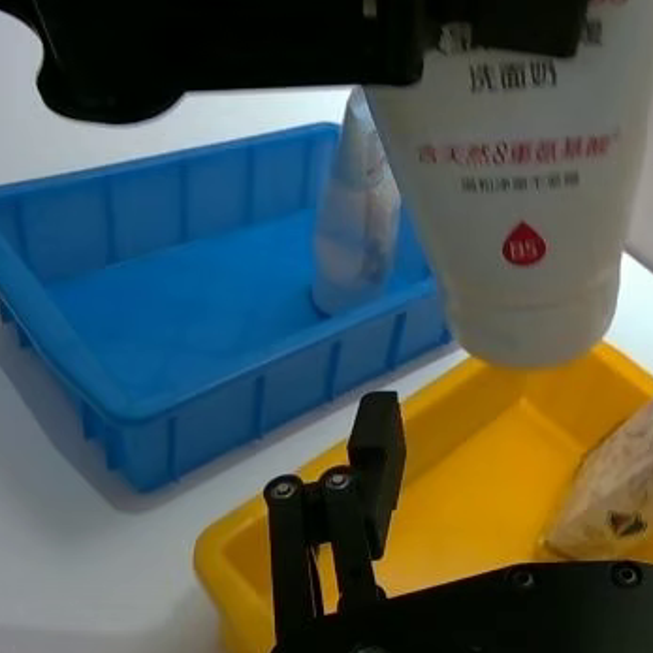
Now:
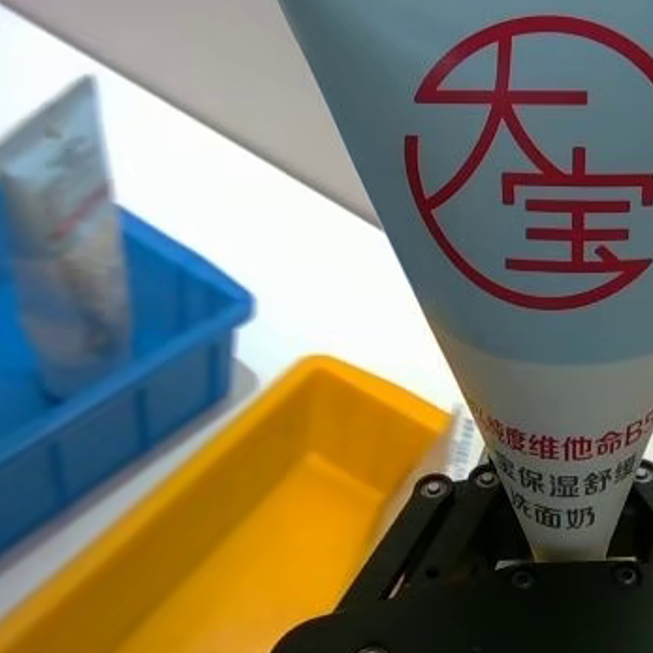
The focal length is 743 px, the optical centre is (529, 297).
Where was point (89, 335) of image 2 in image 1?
[366, 263]
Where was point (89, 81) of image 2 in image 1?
hidden
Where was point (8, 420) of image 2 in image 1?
[287, 323]
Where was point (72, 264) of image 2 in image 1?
[374, 198]
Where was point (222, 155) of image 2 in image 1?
hidden
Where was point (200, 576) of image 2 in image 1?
[427, 480]
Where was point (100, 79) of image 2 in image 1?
hidden
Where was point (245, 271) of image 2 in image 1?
hidden
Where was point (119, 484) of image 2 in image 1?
hidden
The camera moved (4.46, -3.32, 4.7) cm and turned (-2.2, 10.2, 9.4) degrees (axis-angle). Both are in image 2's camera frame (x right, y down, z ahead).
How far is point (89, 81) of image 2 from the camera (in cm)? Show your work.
Same point in image 1: hidden, so can't triangulate
Depth by eye: about 29.7 cm
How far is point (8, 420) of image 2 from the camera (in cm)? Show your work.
Same point in image 1: (287, 323)
Lens distortion: too large to triangulate
Depth by eye: about 37.9 cm
